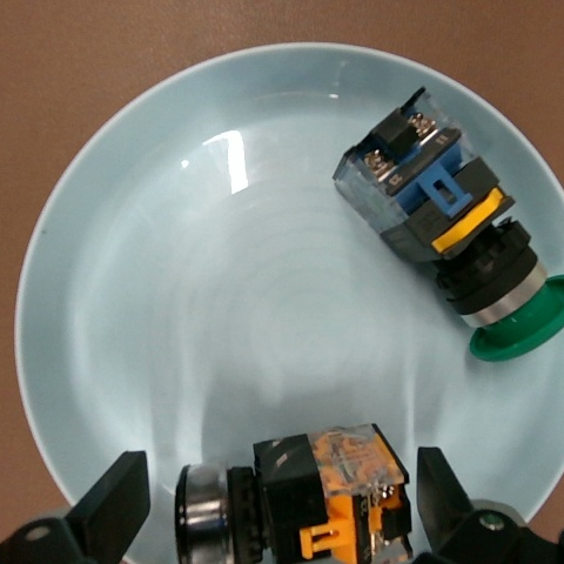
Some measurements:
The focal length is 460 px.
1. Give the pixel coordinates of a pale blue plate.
column 170, row 270
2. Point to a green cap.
column 529, row 323
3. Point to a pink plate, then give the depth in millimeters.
not visible
